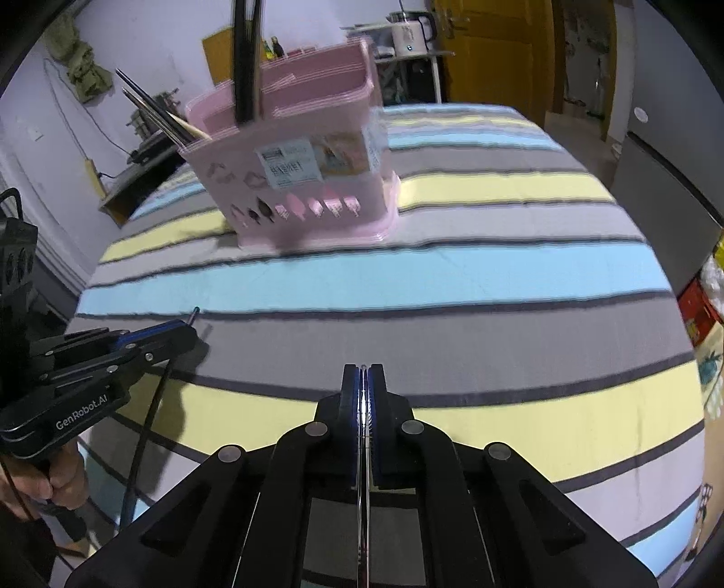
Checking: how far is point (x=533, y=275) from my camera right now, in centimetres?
15.2 centimetres
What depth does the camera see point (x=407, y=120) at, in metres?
0.346 metres
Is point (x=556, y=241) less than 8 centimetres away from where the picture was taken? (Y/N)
N
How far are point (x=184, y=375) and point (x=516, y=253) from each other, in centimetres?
24.9 centimetres
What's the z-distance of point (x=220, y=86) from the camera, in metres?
0.173 metres
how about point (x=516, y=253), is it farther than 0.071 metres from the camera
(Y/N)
Y
